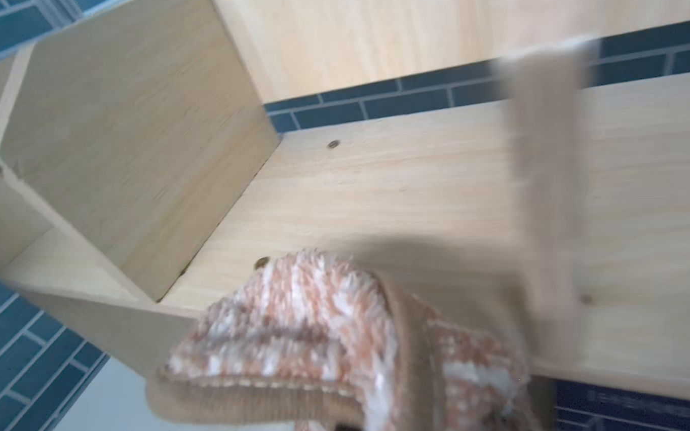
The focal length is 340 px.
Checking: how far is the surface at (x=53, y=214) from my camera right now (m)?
Around 0.149m
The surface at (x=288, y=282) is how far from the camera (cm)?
Around 9.3cm
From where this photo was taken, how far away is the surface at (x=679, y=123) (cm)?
Around 14.1cm
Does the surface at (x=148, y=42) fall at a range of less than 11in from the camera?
Yep
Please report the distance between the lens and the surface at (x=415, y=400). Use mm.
Around 64mm
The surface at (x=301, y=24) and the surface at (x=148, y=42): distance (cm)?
Around 8.3cm
